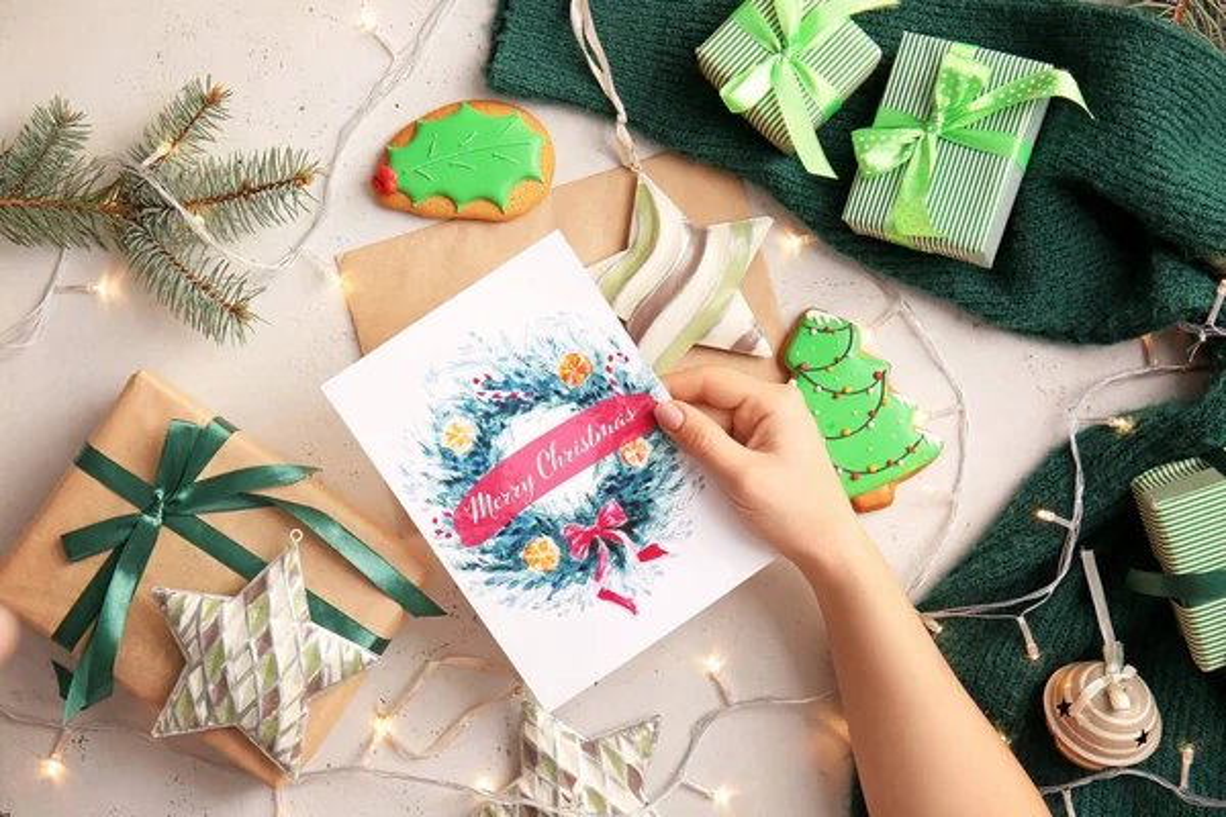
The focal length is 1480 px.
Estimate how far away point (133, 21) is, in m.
0.742
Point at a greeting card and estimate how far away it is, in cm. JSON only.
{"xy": [546, 470], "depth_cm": 68.5}
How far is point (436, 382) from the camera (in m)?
0.682
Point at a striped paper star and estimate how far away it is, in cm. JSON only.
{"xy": [254, 660], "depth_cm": 67.1}
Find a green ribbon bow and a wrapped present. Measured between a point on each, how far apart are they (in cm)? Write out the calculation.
Green ribbon bow: at (186, 521), depth ≈ 68.0 cm
Wrapped present: at (951, 148), depth ≈ 72.6 cm
Gap across the image ≈ 40.3 cm
Depth gap = 72.6 − 68.0 = 4.6 cm
Total distance = √(gap across the image² + depth gap²) = √(40.3² + 4.6²) = 40.6 cm
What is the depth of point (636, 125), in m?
0.760
